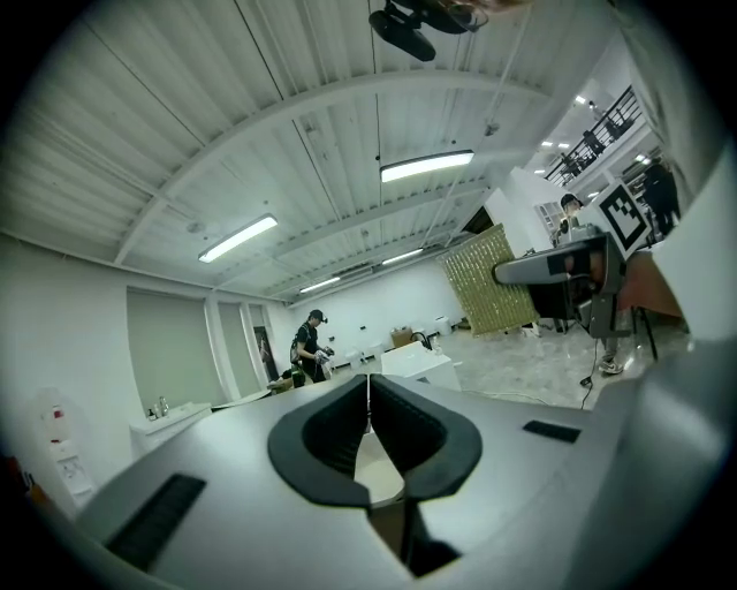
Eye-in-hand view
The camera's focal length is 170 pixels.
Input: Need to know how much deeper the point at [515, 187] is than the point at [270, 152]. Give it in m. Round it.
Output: 0.9 m
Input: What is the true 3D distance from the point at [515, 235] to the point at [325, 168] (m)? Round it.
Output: 3.5 m
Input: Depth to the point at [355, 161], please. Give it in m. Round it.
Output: 1.7 m
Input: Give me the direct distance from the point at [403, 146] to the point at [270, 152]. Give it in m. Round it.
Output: 1.4 m
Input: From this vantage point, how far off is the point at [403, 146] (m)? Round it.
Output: 1.6 m
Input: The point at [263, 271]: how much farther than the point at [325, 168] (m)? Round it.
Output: 1.7 m
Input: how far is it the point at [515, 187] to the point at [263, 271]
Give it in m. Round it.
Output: 5.1 m
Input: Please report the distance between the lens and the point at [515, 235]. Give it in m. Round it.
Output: 2.7 m
